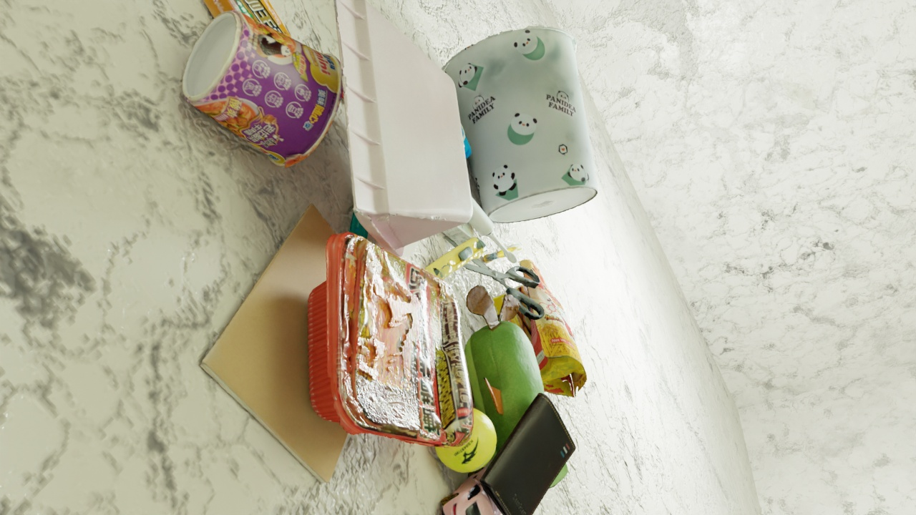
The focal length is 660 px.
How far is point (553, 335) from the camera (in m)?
0.94
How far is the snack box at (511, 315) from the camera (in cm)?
101.1
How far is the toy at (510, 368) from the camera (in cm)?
79.4
